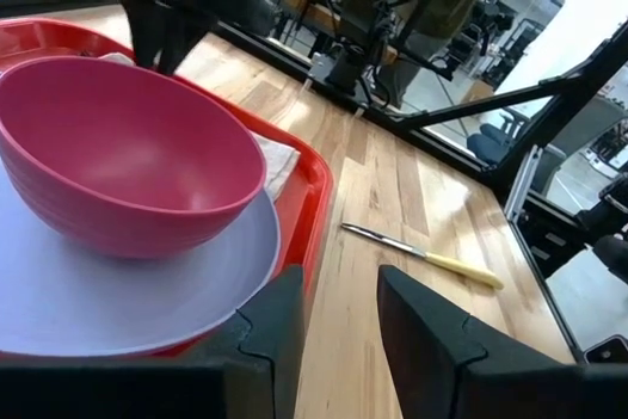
Input: Check the distance from my fingertips to the pale napkin at (282, 155).
Output: About 14.0 inches.
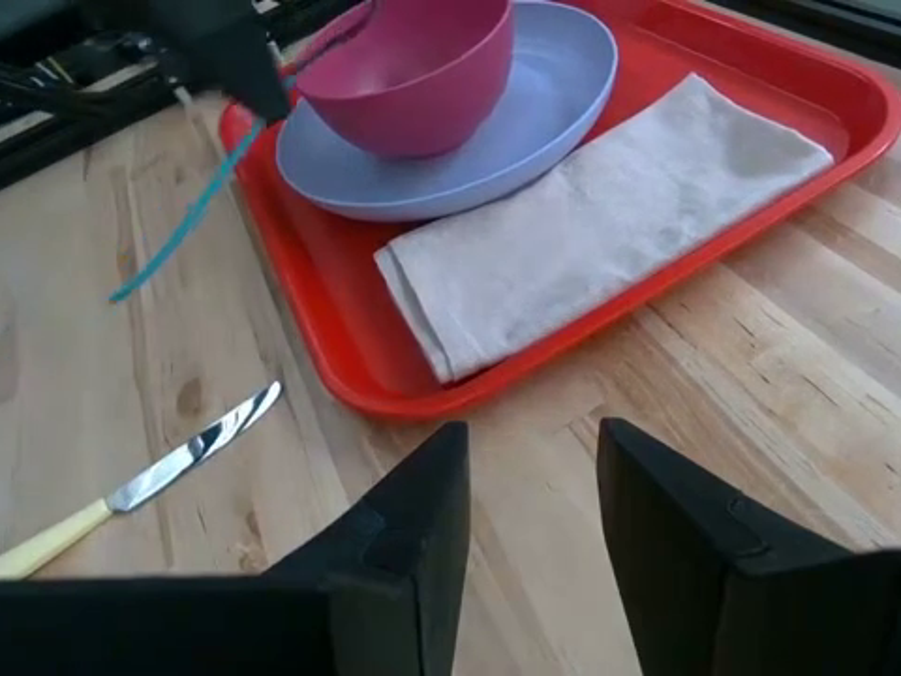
Input: Check the distance from my fingertips to the white napkin at (505, 269).
Output: About 9.4 inches.
